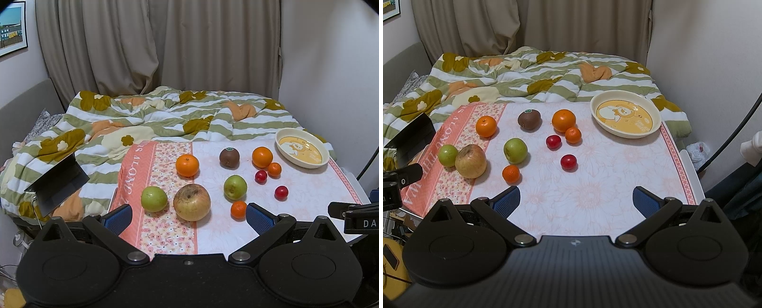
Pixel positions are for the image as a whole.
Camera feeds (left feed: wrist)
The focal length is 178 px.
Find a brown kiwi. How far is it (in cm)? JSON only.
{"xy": [229, 157], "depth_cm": 44.1}
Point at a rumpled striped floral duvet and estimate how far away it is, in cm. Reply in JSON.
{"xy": [165, 118], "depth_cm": 102.6}
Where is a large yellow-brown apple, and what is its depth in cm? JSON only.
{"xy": [191, 202], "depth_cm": 31.0}
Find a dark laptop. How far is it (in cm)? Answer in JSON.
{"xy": [56, 182], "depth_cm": 68.3}
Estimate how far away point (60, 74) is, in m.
1.15
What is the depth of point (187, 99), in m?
1.27
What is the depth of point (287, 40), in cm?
103.5
